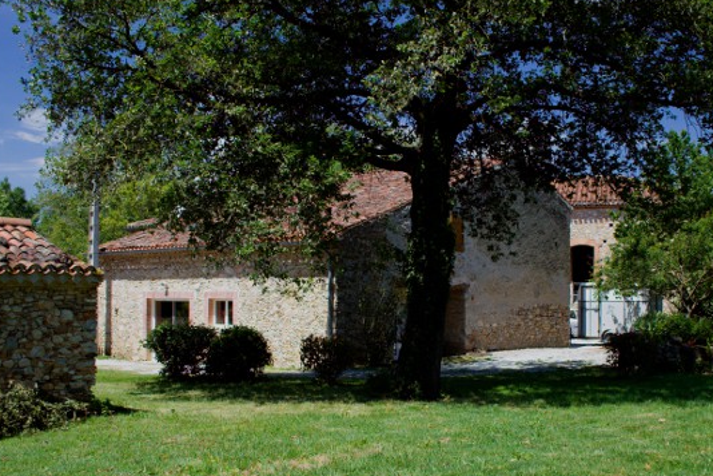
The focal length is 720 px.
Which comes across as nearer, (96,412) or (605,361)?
(96,412)

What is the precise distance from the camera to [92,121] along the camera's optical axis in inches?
511

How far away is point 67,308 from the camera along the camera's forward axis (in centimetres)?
1034

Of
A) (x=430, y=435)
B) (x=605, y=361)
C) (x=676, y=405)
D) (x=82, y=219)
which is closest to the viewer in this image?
(x=430, y=435)

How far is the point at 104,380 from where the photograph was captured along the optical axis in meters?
15.7

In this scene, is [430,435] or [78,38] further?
[78,38]

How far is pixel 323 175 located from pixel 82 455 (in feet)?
18.0

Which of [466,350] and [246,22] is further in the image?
[466,350]

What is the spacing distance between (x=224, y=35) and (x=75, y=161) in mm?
3329

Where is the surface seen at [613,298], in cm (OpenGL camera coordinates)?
(996, -236, -2777)

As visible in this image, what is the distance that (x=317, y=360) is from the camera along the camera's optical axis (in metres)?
15.9

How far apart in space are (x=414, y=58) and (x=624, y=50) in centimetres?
347

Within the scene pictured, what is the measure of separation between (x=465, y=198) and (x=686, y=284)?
23.3ft

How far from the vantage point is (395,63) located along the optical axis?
1107cm

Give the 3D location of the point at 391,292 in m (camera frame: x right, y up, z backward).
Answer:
(0.87, -1.34, -17.70)

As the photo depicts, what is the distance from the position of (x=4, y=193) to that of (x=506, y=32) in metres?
52.9

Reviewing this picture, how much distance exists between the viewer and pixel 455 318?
69.4 feet

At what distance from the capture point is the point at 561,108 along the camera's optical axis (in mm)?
12993

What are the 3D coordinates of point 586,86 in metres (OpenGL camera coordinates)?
(3.90, 2.55, -12.31)

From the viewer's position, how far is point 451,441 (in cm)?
791

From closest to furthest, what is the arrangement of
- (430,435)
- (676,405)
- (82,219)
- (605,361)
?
(430,435) < (676,405) < (605,361) < (82,219)

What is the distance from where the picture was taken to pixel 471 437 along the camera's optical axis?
26.6 feet

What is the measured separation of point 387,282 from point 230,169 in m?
6.96
